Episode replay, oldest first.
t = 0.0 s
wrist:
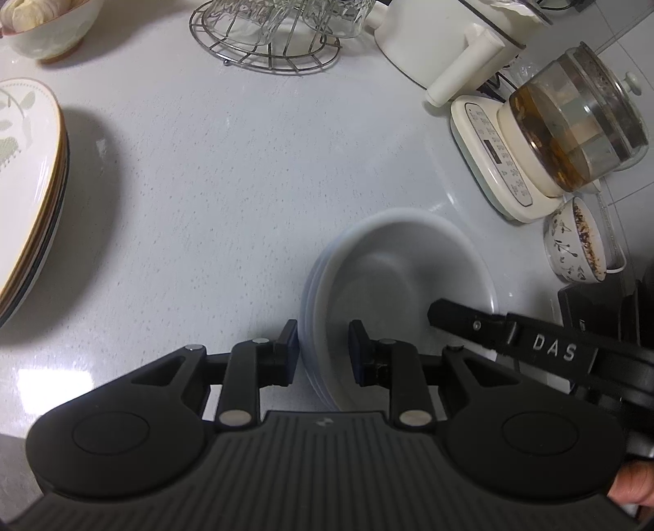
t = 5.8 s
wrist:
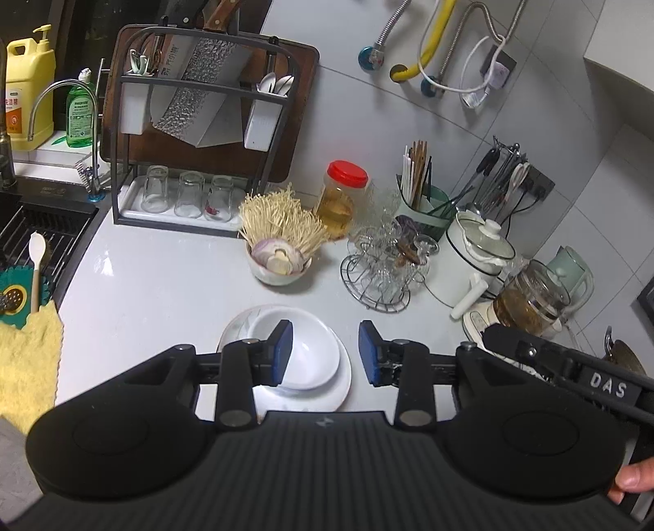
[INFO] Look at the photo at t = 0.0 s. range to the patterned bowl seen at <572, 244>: 283 millimeters
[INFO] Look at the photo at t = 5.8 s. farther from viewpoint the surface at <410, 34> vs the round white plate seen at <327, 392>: the surface at <410, 34>
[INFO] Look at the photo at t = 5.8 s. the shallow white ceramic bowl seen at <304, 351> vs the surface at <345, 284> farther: the surface at <345, 284>
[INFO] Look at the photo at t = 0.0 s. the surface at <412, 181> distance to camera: 265 millimeters
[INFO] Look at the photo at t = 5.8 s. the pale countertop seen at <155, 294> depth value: 433 millimeters
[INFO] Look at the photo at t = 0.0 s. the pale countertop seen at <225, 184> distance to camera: 195 millimeters
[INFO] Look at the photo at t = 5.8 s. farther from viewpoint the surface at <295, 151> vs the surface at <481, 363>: the surface at <295, 151>
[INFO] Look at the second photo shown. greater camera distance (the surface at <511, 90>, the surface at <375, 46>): the surface at <511, 90>
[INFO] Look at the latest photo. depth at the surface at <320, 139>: 652 millimeters
